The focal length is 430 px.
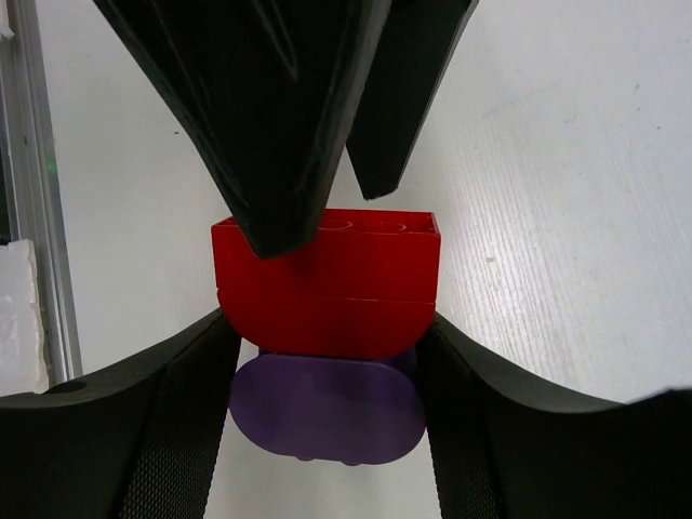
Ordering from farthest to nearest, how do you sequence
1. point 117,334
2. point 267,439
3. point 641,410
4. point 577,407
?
point 117,334
point 267,439
point 577,407
point 641,410

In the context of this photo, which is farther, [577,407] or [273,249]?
[273,249]

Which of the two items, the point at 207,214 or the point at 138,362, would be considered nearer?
the point at 138,362

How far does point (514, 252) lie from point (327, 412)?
0.799 ft

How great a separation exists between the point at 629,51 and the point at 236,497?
471 mm

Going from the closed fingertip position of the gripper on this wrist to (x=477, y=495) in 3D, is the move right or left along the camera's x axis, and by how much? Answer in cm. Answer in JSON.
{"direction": "right", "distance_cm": 3.2}

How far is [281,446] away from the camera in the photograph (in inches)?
5.45

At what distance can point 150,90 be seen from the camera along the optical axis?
385mm

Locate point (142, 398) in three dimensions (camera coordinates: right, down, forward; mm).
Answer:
(-37, 24, 77)

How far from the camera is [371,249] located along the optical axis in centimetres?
11.3

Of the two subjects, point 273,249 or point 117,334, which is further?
point 117,334

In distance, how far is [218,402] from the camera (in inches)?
4.86

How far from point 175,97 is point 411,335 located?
8.2 cm

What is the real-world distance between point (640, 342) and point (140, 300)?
396 millimetres

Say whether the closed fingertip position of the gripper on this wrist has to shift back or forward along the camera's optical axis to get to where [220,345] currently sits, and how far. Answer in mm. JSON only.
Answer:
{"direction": "back", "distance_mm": 26}

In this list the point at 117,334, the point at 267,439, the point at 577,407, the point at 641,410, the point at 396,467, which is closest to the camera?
the point at 641,410

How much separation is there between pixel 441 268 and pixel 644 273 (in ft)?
0.49

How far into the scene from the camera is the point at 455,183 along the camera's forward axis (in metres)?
0.34

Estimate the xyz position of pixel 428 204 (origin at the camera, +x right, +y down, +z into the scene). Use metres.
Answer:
(0.066, -0.049, 0.339)

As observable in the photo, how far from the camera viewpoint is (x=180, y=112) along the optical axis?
78 millimetres

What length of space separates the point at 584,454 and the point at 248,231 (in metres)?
0.07

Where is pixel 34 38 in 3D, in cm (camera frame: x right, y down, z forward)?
(-30.6, -22.3, 41.0)

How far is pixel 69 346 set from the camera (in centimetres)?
36.4

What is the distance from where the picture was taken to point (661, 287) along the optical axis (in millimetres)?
309

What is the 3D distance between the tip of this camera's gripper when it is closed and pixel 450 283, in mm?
200

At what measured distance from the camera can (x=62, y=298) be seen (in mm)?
372

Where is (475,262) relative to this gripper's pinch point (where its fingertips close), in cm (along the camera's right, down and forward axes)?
(10.6, -1.9, 17.9)
